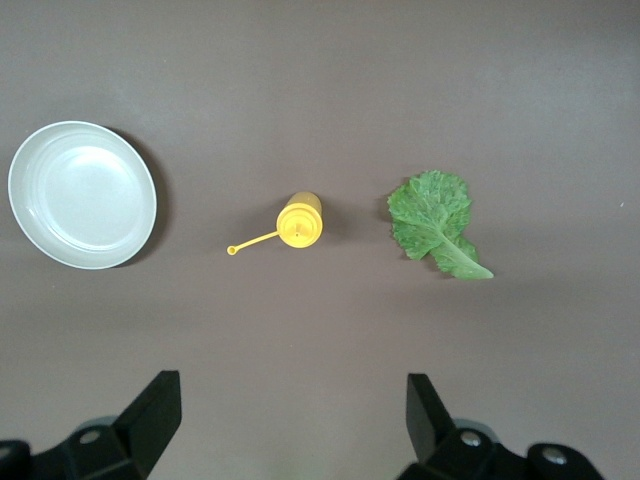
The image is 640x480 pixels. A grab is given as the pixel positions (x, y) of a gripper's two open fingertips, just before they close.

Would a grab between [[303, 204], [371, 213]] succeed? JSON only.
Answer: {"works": false, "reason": "finger_hits_object"}

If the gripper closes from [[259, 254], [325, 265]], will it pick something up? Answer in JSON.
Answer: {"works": false, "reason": "misses"}

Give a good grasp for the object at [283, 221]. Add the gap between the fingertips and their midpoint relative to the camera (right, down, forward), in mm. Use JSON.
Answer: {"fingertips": [[271, 211], [329, 233]], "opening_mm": 67, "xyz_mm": [-24, -21, 421]}

